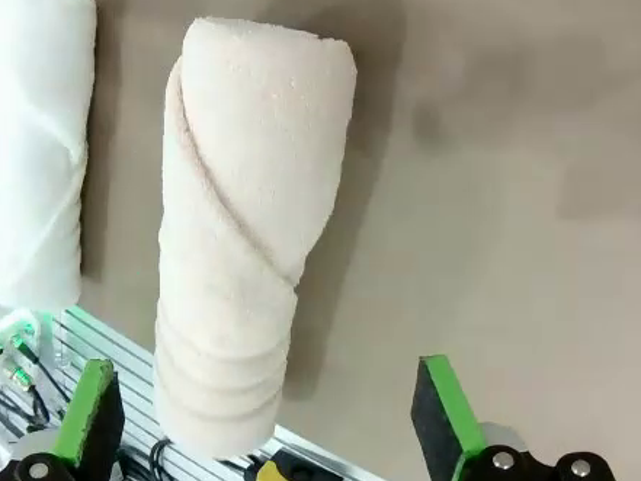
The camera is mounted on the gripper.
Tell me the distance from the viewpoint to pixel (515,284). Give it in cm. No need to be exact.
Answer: approximately 23 cm
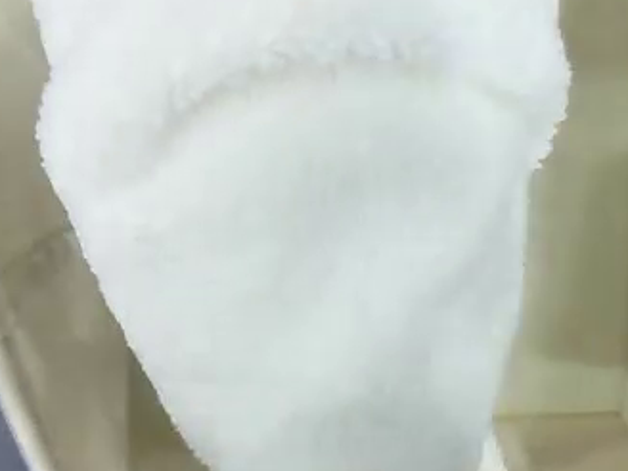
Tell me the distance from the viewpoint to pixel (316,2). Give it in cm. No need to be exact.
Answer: approximately 7 cm
